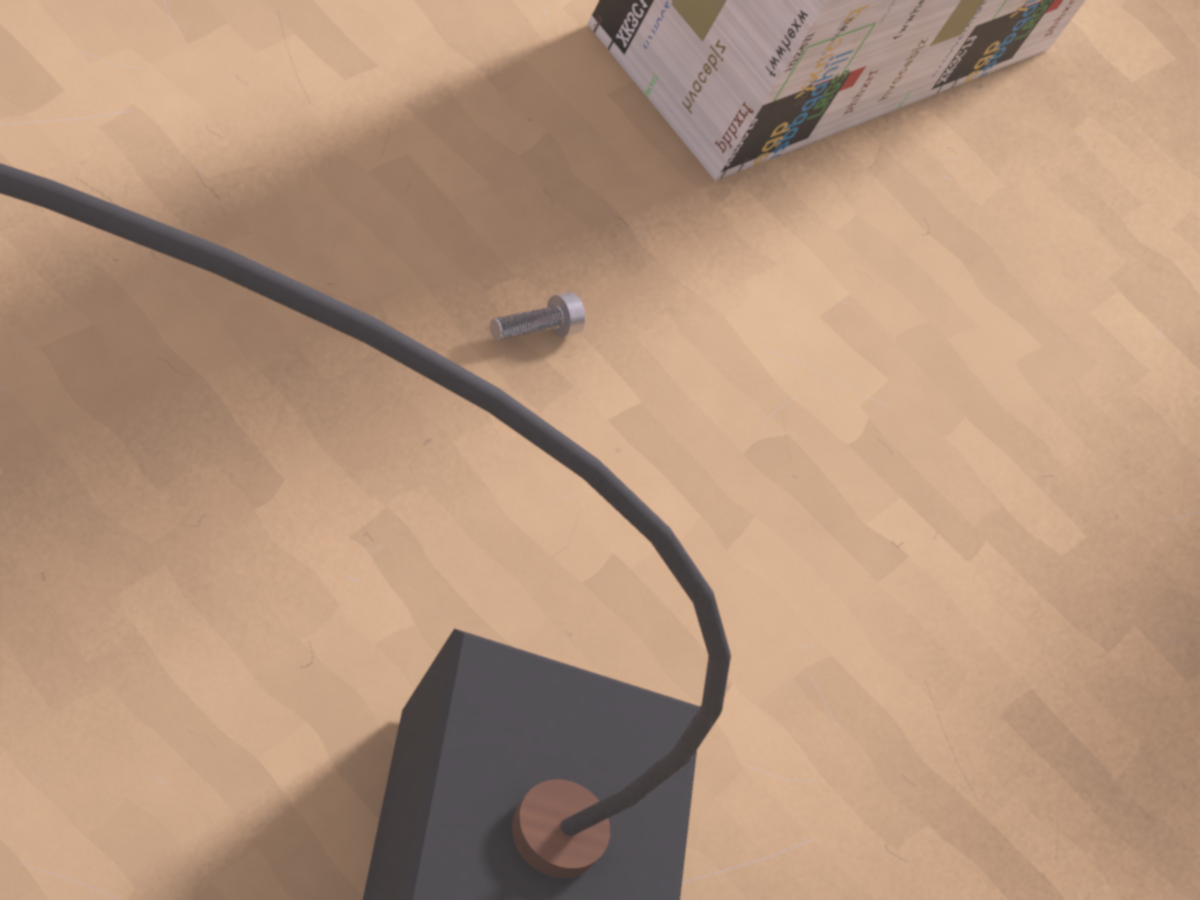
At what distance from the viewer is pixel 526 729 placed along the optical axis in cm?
48.9

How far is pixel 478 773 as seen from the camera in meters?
0.479

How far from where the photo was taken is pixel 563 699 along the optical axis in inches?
19.56

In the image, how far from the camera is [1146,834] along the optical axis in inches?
23.26

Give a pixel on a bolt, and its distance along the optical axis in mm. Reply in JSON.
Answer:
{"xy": [553, 317], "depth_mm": 604}

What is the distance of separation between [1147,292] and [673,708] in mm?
275

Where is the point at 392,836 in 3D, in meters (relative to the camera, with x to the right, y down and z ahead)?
(-0.044, 0.082, 0.489)

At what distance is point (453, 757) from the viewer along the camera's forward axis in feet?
1.572

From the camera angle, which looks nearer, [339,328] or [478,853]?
[339,328]

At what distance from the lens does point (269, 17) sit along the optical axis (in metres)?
0.638

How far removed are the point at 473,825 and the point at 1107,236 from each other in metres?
0.339

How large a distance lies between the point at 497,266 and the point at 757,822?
167 millimetres

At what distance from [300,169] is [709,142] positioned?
0.123m

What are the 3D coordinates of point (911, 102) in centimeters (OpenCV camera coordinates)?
(9.7, -10.8, 71.7)

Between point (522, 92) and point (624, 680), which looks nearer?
point (624, 680)

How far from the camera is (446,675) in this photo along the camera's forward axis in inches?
19.35

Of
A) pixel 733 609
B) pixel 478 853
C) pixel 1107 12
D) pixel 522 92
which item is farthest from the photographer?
pixel 1107 12

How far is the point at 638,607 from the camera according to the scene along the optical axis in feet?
1.877
